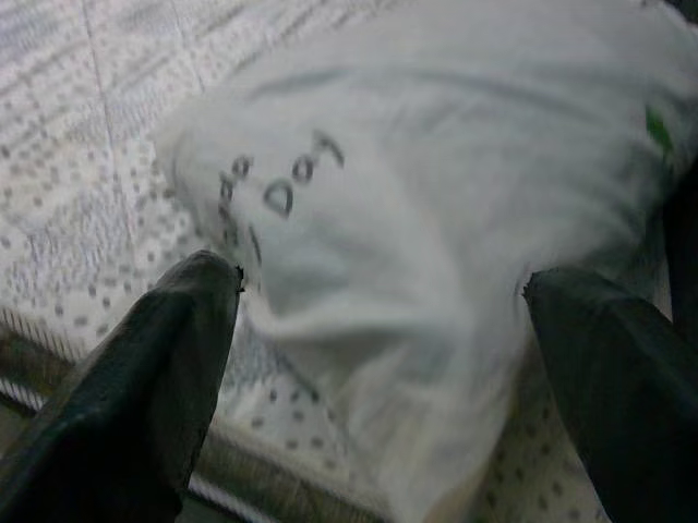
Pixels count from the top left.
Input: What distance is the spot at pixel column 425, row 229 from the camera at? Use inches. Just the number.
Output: 9
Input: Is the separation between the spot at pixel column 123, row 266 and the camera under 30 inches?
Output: yes
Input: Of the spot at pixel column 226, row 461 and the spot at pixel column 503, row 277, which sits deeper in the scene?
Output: spot at pixel column 226, row 461
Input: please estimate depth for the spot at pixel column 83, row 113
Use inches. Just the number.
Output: 16
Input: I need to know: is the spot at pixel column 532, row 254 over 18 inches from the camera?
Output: no
